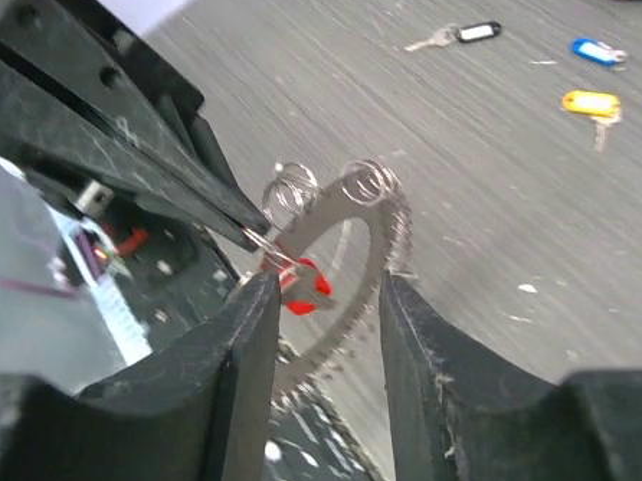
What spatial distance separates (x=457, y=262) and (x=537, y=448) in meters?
0.47

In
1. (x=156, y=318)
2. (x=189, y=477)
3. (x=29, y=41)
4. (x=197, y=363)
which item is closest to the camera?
(x=189, y=477)

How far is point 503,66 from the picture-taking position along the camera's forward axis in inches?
22.45

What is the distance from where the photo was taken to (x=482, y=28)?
23.29 inches

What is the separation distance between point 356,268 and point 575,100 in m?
0.26

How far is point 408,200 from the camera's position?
54.2 centimetres

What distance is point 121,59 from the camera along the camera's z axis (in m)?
0.23

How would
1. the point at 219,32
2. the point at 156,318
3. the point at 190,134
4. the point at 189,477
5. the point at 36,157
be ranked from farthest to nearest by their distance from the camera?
the point at 219,32, the point at 156,318, the point at 190,134, the point at 36,157, the point at 189,477

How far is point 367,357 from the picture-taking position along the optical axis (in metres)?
0.49

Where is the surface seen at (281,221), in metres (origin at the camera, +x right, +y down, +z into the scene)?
(-0.017, -0.009, 0.247)

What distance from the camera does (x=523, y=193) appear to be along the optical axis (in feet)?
1.67

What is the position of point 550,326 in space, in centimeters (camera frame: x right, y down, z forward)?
(18.8, 7.0, 45.8)

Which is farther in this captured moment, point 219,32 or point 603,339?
point 219,32

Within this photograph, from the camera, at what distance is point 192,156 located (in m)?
0.22

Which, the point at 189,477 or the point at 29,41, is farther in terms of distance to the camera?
the point at 29,41

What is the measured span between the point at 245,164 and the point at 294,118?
0.07 meters

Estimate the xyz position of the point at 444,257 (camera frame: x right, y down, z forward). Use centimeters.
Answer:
(11.1, 1.5, 50.9)

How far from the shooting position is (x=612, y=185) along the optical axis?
0.49m

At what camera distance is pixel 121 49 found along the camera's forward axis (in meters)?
0.23

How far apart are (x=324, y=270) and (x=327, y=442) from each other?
15.2 cm

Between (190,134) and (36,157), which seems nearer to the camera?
(36,157)

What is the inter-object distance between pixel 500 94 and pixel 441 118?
0.06 m

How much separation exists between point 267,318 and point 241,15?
0.67 m
